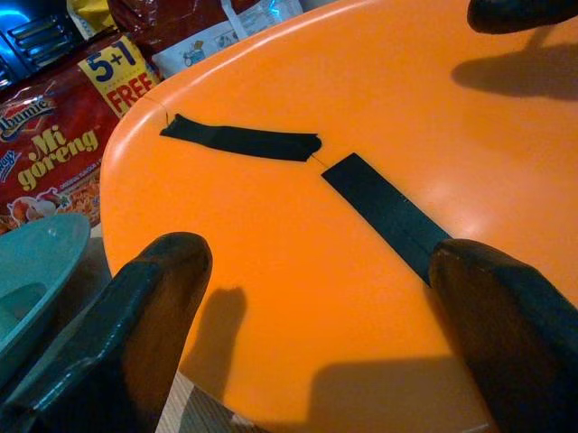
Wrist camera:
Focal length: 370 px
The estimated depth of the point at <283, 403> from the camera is 96 mm.
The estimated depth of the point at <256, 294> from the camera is 123 mm.
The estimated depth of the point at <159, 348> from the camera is 73 mm.
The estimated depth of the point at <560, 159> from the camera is 116 mm.
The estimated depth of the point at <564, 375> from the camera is 56 mm.
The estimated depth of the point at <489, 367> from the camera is 76 mm.
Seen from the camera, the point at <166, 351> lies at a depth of 77 mm.
